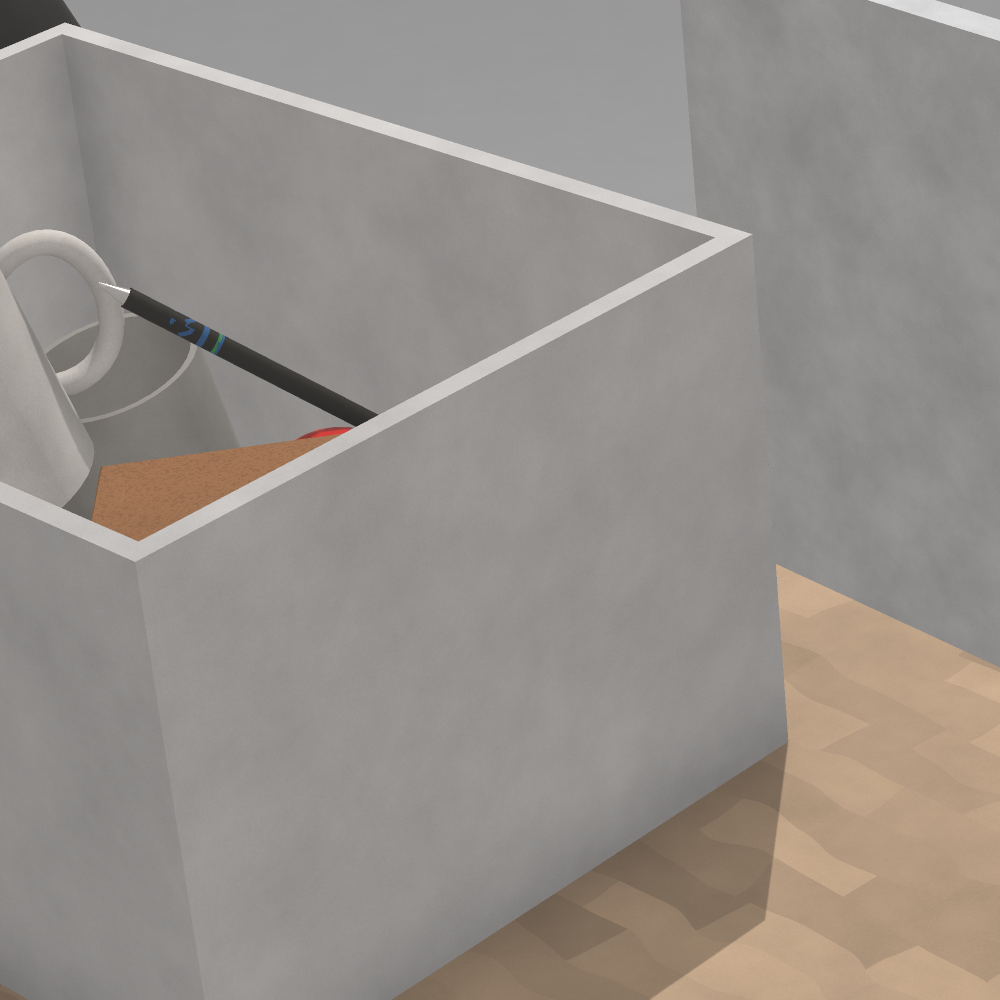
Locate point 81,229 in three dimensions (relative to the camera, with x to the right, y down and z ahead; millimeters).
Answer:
(-185, -119, 1741)

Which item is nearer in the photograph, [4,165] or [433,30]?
[4,165]

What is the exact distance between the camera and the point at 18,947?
4.717 ft

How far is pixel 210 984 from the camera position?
135.6 centimetres

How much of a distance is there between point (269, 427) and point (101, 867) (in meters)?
0.376

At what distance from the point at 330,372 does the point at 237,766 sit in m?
0.356

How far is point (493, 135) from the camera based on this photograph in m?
4.398

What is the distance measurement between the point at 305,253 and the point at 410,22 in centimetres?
312.5

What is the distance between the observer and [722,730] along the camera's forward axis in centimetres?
152.3

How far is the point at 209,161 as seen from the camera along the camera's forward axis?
5.452 feet

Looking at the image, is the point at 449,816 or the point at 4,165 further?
the point at 4,165

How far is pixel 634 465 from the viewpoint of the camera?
1.441 metres

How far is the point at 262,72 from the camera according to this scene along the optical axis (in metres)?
4.631

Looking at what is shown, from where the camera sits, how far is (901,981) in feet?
4.616

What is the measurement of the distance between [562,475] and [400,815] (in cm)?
13.5

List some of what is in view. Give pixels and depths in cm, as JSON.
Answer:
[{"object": "pen", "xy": [239, 355], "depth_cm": 150.3}]

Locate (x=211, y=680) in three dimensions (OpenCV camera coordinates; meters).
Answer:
(-0.096, 0.060, 1.315)

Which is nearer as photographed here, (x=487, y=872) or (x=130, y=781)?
(x=130, y=781)
